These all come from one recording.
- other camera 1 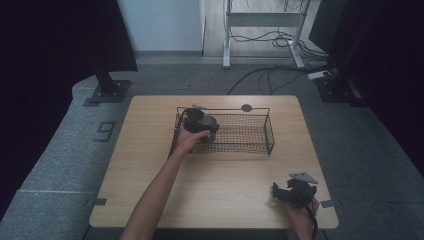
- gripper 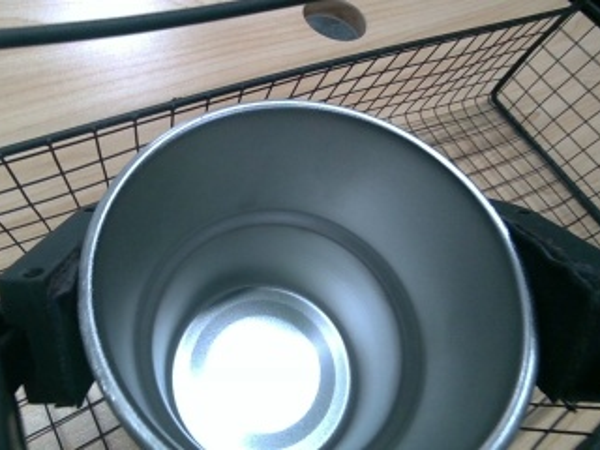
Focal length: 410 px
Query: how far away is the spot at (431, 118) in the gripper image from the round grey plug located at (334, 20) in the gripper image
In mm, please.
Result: About 111 mm.
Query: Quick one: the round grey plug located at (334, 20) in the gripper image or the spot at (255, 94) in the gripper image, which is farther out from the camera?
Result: The round grey plug located at (334, 20) in the gripper image.
